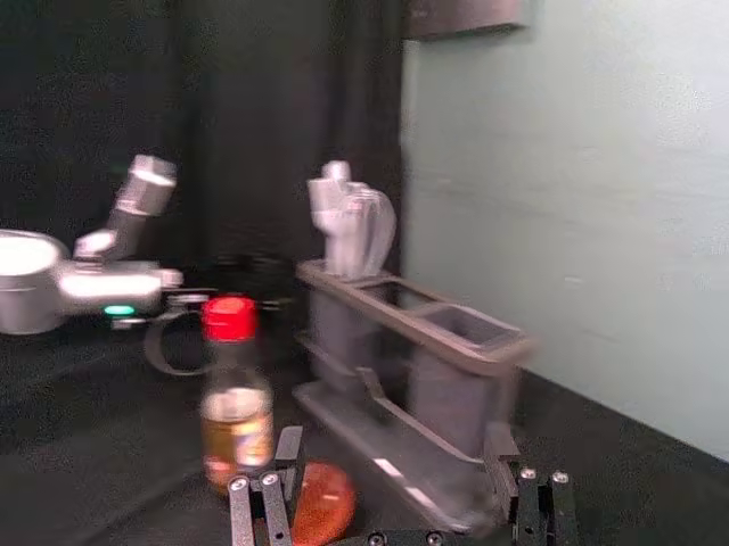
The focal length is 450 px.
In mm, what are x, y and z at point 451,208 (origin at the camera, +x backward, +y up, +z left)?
(-998, 146, -195)

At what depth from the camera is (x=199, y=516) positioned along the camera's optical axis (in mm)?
352

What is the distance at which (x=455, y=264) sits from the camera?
101.8 cm

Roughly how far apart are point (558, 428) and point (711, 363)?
38.3cm

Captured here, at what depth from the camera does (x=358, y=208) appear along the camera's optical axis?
421 millimetres

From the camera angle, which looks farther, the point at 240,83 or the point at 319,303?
the point at 240,83

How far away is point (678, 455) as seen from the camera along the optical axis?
44.6 cm

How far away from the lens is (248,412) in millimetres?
337

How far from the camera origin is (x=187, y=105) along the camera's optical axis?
836 mm

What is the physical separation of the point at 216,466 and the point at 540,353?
72.4cm

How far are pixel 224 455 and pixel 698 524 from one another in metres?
0.39

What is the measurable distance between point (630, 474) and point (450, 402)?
0.24 m

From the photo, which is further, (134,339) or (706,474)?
(134,339)

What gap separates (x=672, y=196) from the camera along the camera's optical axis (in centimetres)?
68.3

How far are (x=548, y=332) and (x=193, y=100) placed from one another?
81.7 cm

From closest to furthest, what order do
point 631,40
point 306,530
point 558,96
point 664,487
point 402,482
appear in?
point 306,530 < point 402,482 < point 664,487 < point 631,40 < point 558,96

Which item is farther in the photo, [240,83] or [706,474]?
[240,83]

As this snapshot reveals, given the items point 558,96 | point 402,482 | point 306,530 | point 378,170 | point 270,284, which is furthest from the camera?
point 378,170

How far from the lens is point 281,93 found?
3.010 ft

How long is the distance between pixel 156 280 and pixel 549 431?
0.45 metres

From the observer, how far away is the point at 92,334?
611mm

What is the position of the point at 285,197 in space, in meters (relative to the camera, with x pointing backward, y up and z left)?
(-0.995, 0.170, 0.174)

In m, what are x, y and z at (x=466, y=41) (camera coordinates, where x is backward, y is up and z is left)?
(-0.889, 0.465, -0.205)
